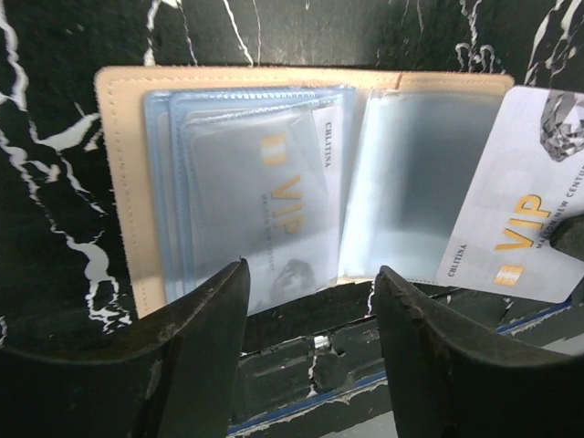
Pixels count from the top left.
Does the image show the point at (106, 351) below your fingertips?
yes
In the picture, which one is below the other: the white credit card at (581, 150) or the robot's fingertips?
the robot's fingertips
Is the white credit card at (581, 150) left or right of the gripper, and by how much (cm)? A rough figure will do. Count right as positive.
9
